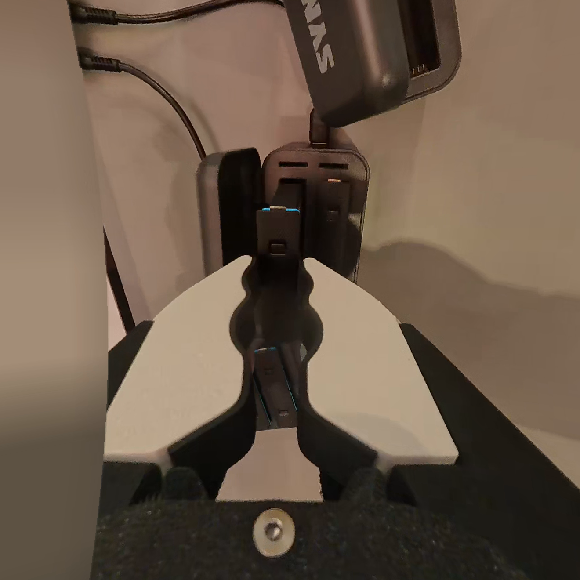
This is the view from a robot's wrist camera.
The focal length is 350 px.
By my estimate, the surface at 527,311 is 8.9 inches from the camera.
Measured from the camera, the surface at 206,75 is 7.4 inches away.
From the viewpoint of this photo, the surface at 319,80 is 5.0 inches away.
Seen from the camera, the surface at 135,63 lies at a depth of 7.5 inches.
Depth comparison of the surface at 476,193 and the surface at 493,452: the farther is the surface at 476,193.
The surface at 547,488 sits 2.4 inches from the camera.
